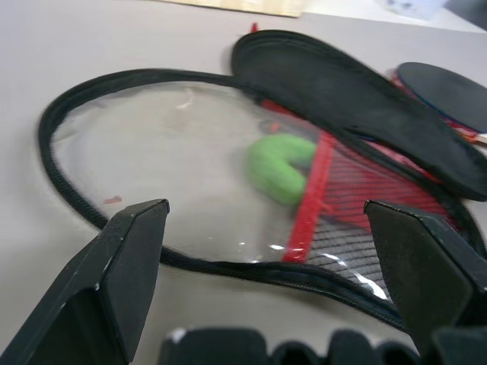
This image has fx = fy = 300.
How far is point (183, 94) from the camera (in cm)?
24.0
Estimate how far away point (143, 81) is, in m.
0.222
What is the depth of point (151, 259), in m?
0.086
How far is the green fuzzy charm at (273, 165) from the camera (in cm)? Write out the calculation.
Actual size ≈ 3.6 cm
Edges: (247, 158), (300, 172)
Size in the image = √((300 − 247)² + (172 − 158)²) = 55 px
Depth = focal length × actual size / size in the image = 300 × 3.6 / 55 = 19.6 cm
